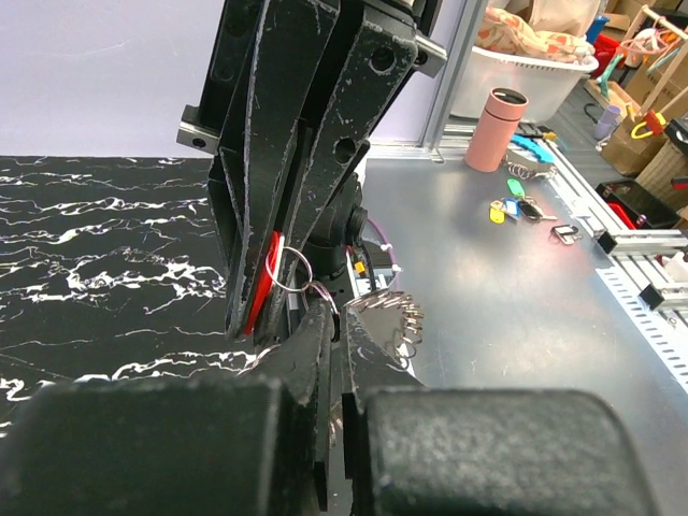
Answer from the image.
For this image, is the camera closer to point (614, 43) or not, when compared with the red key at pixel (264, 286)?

no

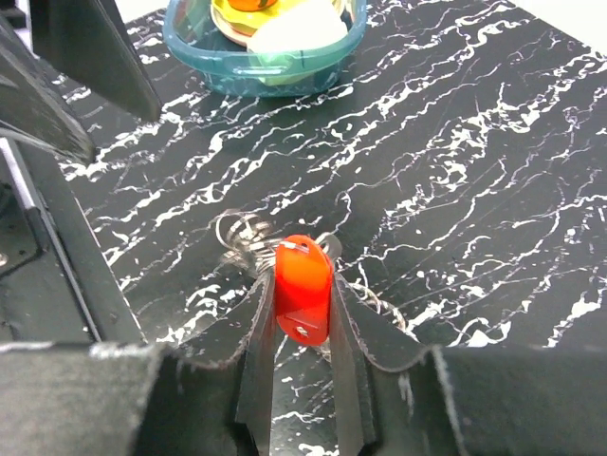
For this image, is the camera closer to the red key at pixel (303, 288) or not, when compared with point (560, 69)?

yes

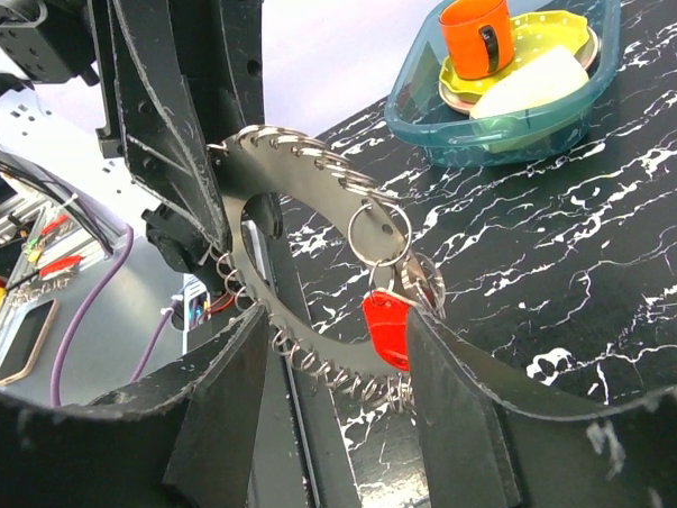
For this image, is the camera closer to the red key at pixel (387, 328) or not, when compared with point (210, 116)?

yes

